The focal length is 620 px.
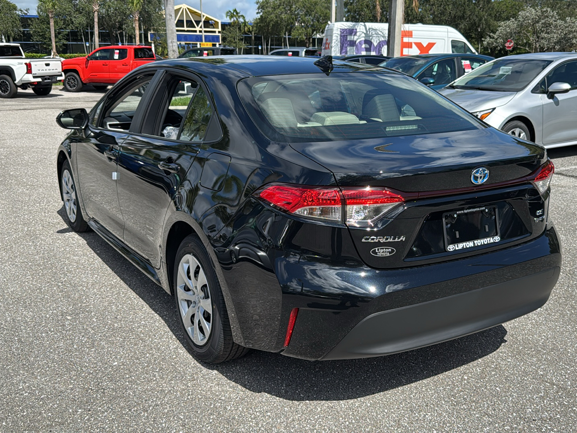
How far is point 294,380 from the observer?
10.9 ft

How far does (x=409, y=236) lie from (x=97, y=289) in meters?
2.71

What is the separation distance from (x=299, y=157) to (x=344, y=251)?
0.49m

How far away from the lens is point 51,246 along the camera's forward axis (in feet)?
18.6

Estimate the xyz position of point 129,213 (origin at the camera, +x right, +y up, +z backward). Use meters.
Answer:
(-1.07, 0.02, -4.27)

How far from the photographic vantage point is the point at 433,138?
10.3 ft

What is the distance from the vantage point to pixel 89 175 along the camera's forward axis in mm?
5002

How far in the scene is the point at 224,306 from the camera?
3.13 m

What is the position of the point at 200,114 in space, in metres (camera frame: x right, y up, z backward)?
(-0.50, 0.58, -3.58)

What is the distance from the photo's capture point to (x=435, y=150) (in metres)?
2.95

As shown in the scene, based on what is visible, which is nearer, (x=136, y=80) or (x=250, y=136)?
(x=250, y=136)

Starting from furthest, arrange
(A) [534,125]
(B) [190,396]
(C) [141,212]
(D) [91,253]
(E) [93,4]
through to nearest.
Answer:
(E) [93,4] → (A) [534,125] → (D) [91,253] → (C) [141,212] → (B) [190,396]

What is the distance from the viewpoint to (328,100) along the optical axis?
353 cm

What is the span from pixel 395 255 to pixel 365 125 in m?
0.87

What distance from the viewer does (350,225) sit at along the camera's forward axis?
2.67 metres

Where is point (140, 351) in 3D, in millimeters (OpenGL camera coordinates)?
(-855, -779, -3659)

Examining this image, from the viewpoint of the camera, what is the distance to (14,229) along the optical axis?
20.2 feet

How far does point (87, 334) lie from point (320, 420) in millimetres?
1692

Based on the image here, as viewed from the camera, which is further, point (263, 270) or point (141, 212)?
point (141, 212)

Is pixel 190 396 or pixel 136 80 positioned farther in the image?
pixel 136 80

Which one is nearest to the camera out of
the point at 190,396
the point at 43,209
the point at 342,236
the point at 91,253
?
the point at 342,236

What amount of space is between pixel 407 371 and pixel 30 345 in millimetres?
2191

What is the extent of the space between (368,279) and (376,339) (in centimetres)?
29
